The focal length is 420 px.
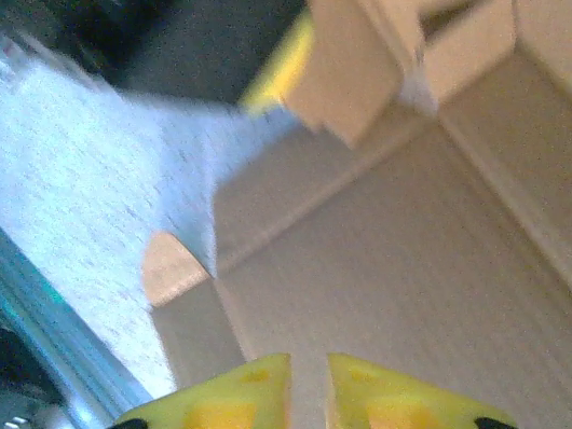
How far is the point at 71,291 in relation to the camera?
32.3 centimetres

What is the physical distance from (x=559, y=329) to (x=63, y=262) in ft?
1.084

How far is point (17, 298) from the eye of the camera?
0.353m

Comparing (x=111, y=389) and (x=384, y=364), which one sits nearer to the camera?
(x=384, y=364)

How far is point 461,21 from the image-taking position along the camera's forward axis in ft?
0.546

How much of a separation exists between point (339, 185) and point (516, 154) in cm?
8.9

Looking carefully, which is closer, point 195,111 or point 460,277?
point 460,277

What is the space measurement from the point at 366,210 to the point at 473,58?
8.9 cm

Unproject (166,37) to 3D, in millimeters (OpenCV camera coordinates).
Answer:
(-29, -43, 104)

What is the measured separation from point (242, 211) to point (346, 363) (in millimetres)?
185

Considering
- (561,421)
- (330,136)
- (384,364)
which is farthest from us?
(330,136)

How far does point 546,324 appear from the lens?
0.177 metres

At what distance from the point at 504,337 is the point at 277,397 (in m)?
0.153

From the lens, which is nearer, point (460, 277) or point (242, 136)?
point (460, 277)

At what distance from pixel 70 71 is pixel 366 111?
0.475 ft

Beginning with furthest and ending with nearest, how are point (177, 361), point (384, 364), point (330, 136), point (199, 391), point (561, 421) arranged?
point (177, 361) > point (330, 136) > point (384, 364) > point (561, 421) > point (199, 391)

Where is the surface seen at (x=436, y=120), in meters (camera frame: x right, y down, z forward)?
(0.077, -0.048, 0.213)

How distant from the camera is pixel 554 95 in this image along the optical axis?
189 mm

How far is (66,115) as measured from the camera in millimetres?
358

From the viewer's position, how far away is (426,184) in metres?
0.210

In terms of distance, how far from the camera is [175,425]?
6.3 cm

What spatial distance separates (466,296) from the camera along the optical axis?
0.194m

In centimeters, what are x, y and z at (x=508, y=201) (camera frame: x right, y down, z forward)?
(10.3, -0.6, 19.1)
